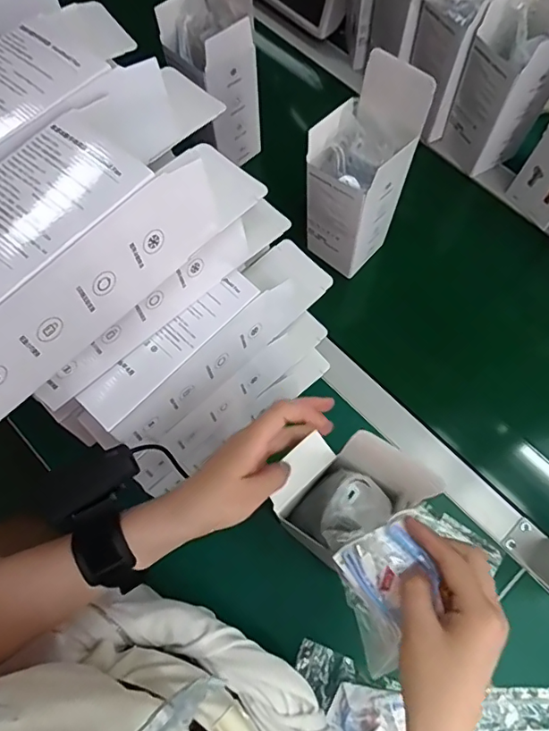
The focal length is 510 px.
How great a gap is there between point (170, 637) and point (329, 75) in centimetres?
82.9

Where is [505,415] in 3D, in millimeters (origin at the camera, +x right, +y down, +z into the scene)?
(397, 87, 879)

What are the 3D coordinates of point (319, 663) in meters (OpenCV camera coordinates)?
(0.045, 0.296, 0.508)

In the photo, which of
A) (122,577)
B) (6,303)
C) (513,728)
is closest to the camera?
(6,303)

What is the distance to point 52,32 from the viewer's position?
0.35m

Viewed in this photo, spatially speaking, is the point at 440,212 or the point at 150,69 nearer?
the point at 150,69

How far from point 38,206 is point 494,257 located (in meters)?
0.66

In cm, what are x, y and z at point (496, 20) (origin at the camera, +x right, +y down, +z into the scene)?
(23.6, -36.7, 54.4)

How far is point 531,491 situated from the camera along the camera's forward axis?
3.605ft

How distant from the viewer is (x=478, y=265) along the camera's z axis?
75.8 cm

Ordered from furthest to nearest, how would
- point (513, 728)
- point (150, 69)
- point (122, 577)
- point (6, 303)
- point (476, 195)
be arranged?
point (476, 195) > point (513, 728) > point (122, 577) > point (150, 69) > point (6, 303)

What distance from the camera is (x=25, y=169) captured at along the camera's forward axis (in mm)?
277

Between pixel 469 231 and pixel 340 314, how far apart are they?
226 millimetres

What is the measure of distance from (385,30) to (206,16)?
257 mm

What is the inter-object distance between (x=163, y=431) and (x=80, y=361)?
102mm

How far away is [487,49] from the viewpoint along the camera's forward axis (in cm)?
56.8

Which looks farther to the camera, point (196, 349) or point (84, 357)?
point (196, 349)

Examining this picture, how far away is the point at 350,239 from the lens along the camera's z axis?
58.3 centimetres

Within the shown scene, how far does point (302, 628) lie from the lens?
1.795 ft

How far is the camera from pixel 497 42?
562 millimetres

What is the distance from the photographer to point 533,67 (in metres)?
0.53

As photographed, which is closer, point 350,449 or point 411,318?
point 350,449

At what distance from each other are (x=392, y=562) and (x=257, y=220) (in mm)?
279
